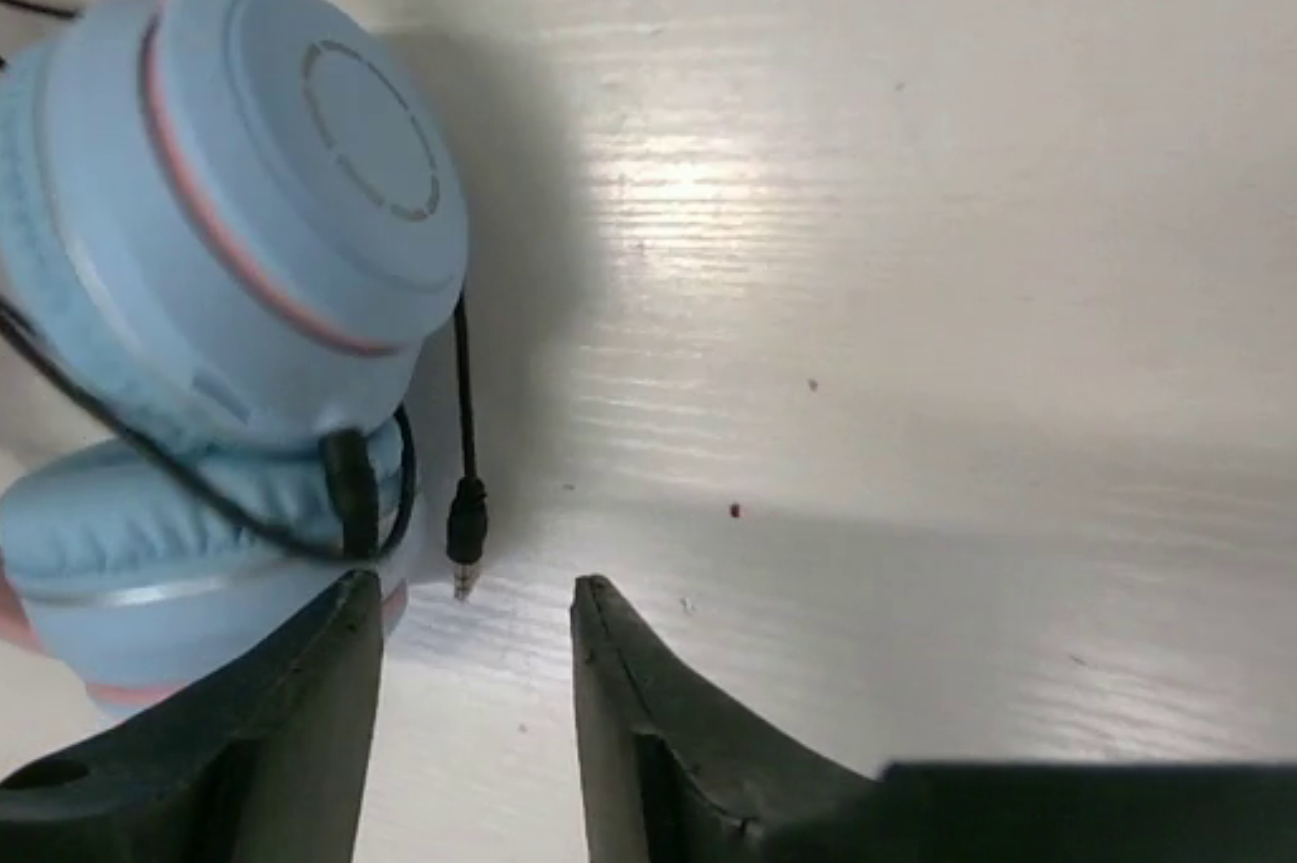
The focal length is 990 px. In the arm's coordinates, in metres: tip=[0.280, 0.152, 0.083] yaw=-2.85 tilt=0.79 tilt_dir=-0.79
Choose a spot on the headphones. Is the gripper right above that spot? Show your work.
Headphones: pixel (223, 200)
Spot straight below the gripper: (624, 503)
Gap right in the picture ≈ -0.038 m
Gap up in the picture ≈ 0.058 m
Picture right, in the arm's axes = (cos(yaw), sin(yaw)) = (cos(-2.85), sin(-2.85)) = (-0.958, -0.287)
Picture up, in the arm's axes = (-sin(yaw), cos(yaw)) = (0.287, -0.958)
Move = gap right × picture right + gap up × picture up = -0.038 × (-0.958, -0.287) + 0.058 × (0.287, -0.958) = (0.053, -0.045) m
New position = tip + move = (0.280, 0.152) + (0.053, -0.045) = (0.333, 0.107) m
Distance to move = √(0.053² + (-0.045)²) = 0.070 m
Lined up (within 0.02 m)? 0.070 ≥ 0.02, so no
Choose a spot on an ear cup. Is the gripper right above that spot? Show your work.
Ear cup: pixel (54, 299)
Spot straight below the gripper: (624, 503)
Gap right in the picture ≈ -0.065 m
Gap up in the picture ≈ 0.044 m
Picture right, in the arm's axes = (cos(yaw), sin(yaw)) = (cos(-2.85), sin(-2.85)) = (-0.958, -0.287)
Picture up, in the arm's axes = (-sin(yaw), cos(yaw)) = (0.287, -0.958)
Move = gap right × picture right + gap up × picture up = -0.065 × (-0.958, -0.287) + 0.044 × (0.287, -0.958) = (0.075, -0.023) m
New position = tip + move = (0.280, 0.152) + (0.075, -0.023) = (0.355, 0.129) m
Distance to move = √(0.075² + (-0.023)²) = 0.078 m
Lined up (within 0.02 m)? 0.078 ≥ 0.02, so no
